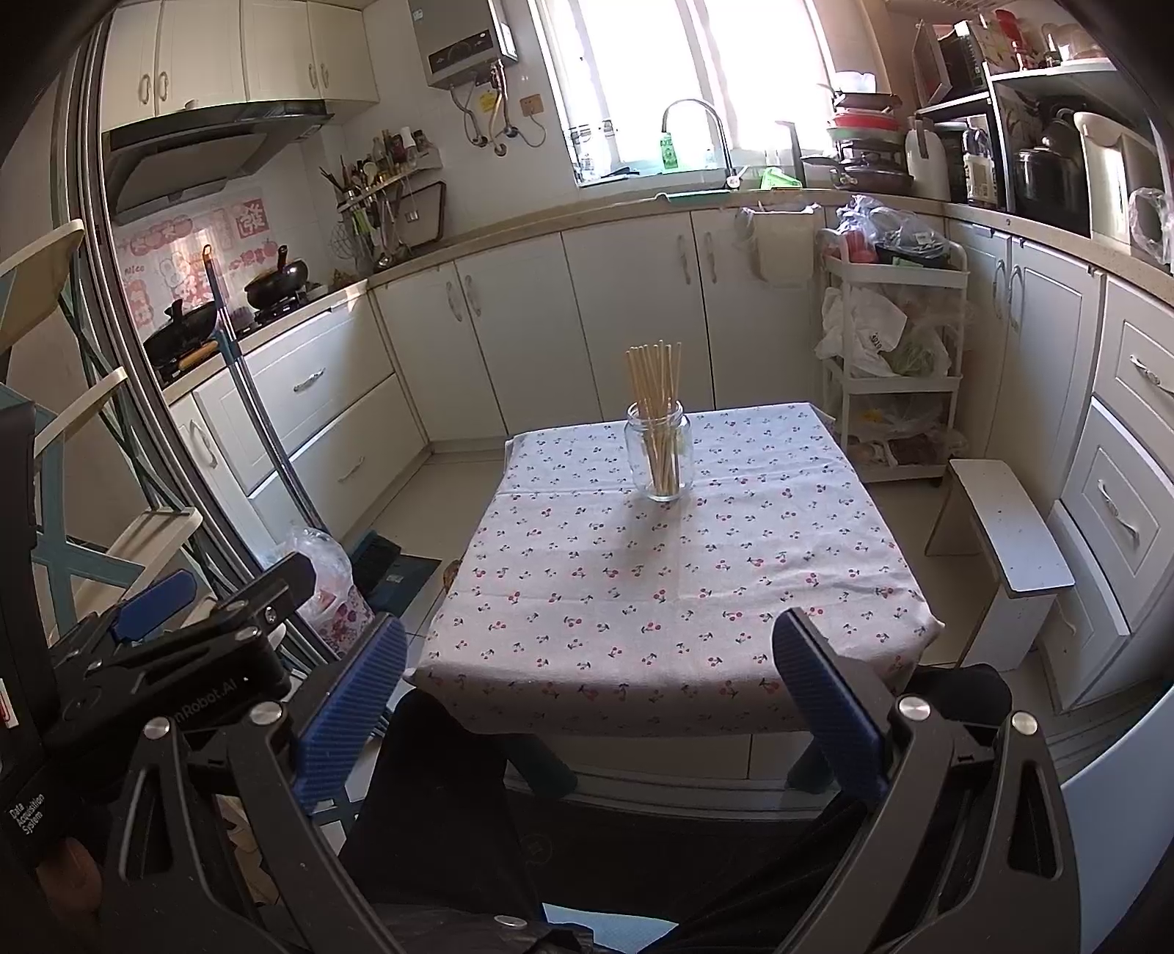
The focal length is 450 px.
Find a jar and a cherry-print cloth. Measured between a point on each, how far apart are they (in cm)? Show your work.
Jar: at (658, 445), depth ≈ 54.2 cm
Cherry-print cloth: at (596, 607), depth ≈ 45.4 cm
Offset in the image plane ≈ 19.0 cm
Depth offset = 54.2 - 45.4 = 8.8 cm
Straight-line distance = sqrt(offset in the image plane^2 + depth offset^2) = sqrt(19.0^2 + 8.8^2) = 20.9 cm
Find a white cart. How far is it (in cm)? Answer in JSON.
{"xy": [841, 382], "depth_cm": 96.4}
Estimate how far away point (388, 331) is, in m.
1.463
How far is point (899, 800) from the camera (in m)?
0.044
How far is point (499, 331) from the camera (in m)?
1.380
